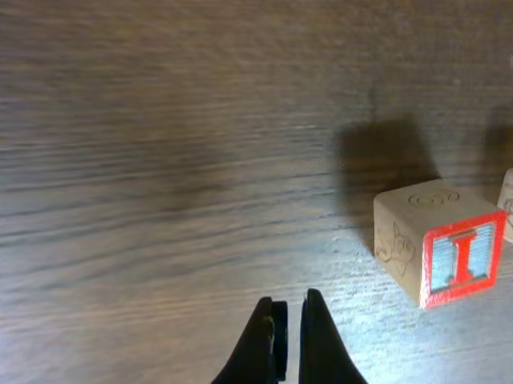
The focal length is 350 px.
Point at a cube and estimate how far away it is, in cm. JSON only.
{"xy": [440, 227], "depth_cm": 10.3}
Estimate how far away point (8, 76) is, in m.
0.087
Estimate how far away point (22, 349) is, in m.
0.115
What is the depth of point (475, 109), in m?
0.127
